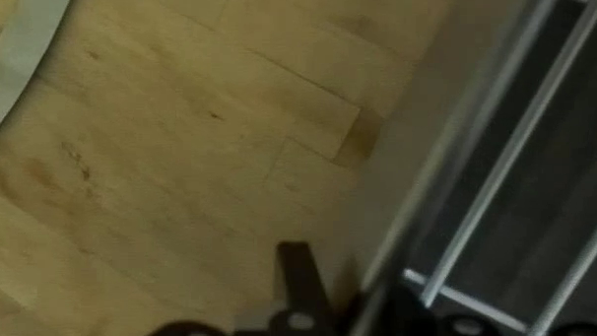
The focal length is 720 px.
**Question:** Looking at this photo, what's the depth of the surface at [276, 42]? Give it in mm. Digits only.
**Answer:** 280

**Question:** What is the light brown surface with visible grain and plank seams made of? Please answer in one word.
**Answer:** Wood

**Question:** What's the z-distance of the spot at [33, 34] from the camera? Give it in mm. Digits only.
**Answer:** 300

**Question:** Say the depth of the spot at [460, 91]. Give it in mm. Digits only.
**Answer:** 139

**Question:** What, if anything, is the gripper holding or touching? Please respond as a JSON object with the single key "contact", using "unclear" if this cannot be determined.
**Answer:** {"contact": "unclear"}

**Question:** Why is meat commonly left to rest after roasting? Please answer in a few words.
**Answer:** To help retain its juices

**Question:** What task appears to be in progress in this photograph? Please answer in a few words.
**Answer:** Possibly loading or unloading a rack

